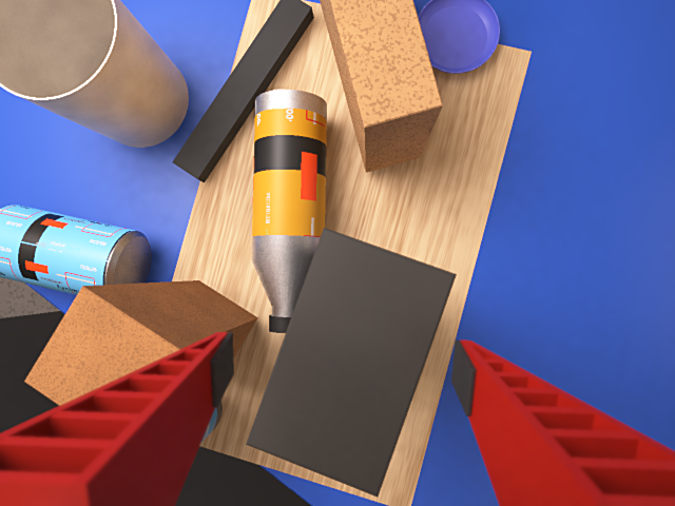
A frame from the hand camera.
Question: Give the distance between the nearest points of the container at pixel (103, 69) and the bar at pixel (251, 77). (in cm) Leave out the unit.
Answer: 2.2

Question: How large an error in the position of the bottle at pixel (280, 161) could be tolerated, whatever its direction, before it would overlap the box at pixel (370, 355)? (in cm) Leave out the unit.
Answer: 1.4

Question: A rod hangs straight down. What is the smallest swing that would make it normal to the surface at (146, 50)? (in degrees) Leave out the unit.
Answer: 88

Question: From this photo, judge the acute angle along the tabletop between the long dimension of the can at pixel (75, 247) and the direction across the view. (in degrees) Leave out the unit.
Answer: 12

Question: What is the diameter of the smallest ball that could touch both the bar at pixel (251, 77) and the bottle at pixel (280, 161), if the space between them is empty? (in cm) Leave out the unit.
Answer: 1.5

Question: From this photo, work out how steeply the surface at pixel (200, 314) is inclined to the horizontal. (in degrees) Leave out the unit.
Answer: 90

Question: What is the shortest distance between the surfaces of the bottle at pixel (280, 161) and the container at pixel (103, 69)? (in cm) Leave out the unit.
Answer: 7.5

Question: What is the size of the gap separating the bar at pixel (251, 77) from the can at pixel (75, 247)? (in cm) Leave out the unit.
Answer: 6.7

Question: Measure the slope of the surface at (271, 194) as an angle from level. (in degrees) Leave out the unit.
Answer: 17

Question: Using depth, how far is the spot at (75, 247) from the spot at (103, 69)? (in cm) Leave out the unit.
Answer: 14.5

